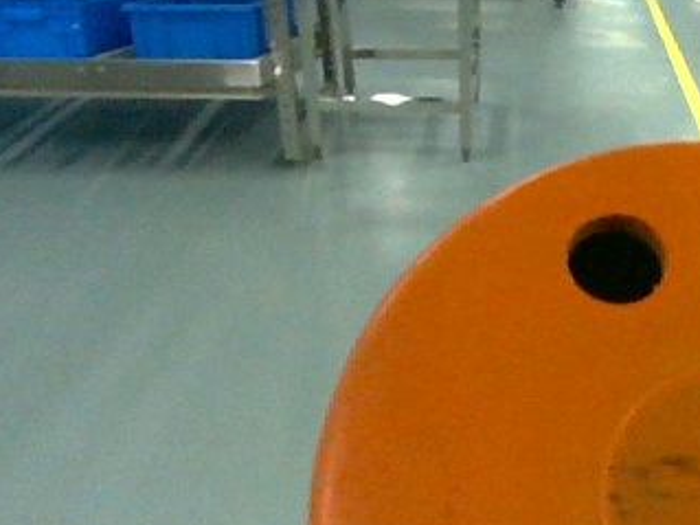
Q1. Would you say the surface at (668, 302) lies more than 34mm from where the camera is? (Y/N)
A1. Y

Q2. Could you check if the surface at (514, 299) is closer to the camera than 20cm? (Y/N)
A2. Y

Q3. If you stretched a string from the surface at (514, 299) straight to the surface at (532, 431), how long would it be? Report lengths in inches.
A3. around 0.5in

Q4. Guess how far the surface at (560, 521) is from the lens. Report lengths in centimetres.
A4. around 7.2cm

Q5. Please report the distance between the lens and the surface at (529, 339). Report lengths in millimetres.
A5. around 80mm

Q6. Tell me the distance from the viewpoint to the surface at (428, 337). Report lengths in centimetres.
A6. around 8.1cm

